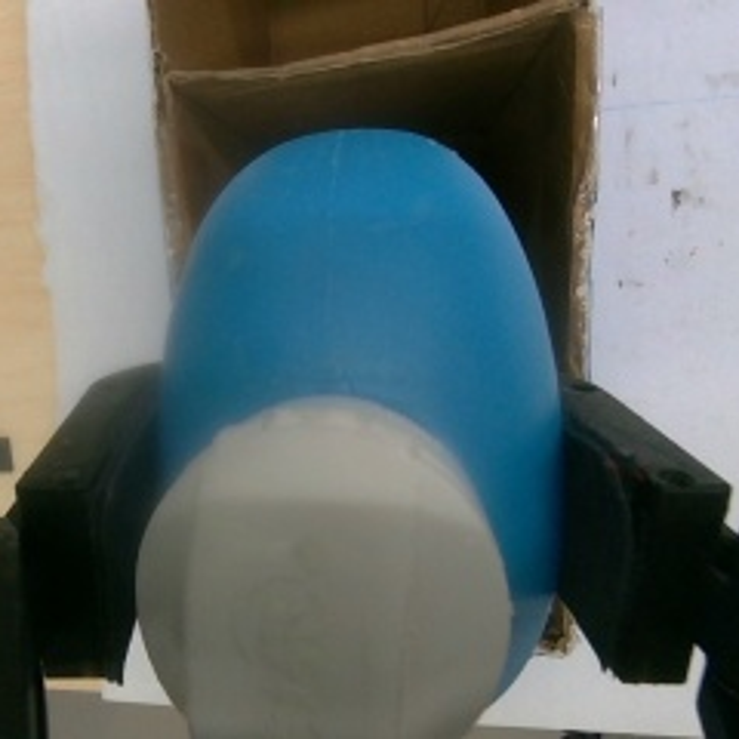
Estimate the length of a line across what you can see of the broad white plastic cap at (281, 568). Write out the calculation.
Physical span ≈ 3.5 cm
Endpoints: (140, 568), (503, 568)
Apparent span = 503 − 140 = 363 px
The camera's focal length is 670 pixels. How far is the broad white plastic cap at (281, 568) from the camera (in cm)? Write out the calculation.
Distance from the camera = focal length × physical span / apparent span = 670 × 3.5 / 363 = 6.5 cm
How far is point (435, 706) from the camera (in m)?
0.06
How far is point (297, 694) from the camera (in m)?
0.06
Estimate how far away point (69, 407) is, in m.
0.38
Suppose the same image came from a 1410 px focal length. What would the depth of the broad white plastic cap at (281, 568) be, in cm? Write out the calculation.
Distance from the camera = focal length × physical span / apparent span = 1410 × 3.5 / 363 = 13.6 cm
